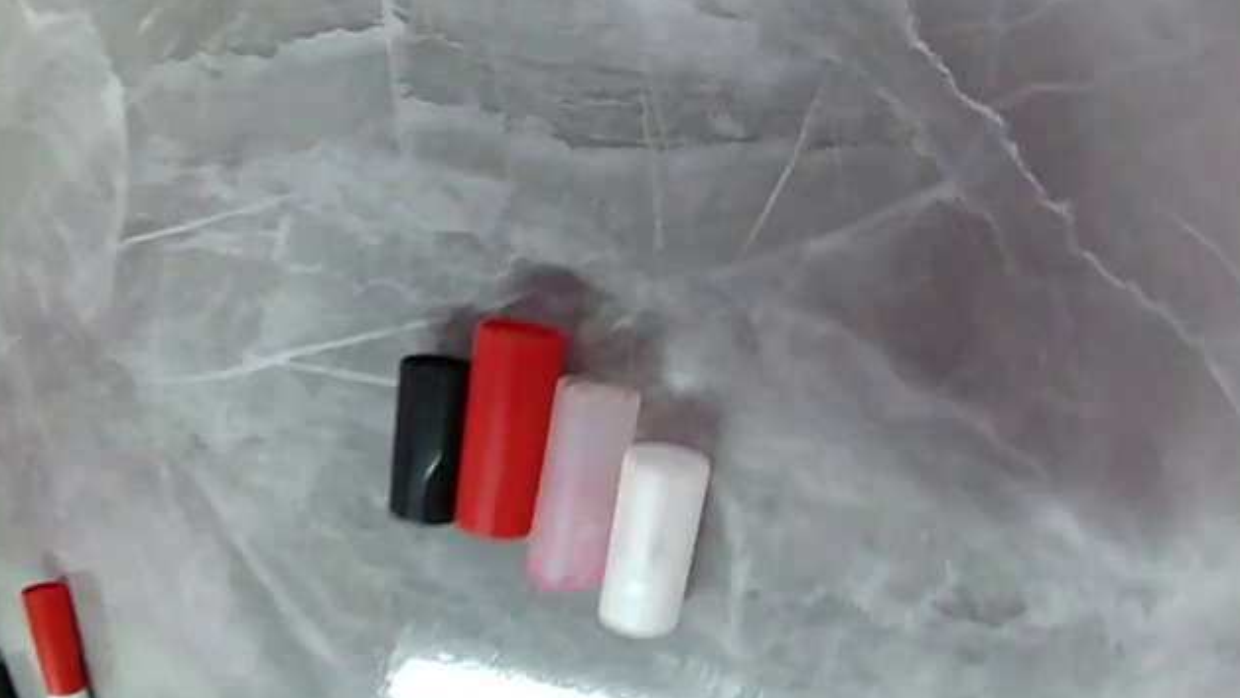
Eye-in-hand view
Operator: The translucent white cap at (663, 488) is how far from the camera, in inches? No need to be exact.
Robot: That's 5 inches.
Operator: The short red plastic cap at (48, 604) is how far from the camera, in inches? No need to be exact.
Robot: That's 10 inches.
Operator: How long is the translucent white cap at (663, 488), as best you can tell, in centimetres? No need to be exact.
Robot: It's 3 centimetres long.
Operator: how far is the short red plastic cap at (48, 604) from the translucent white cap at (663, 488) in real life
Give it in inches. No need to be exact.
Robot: The distance is about 8 inches.
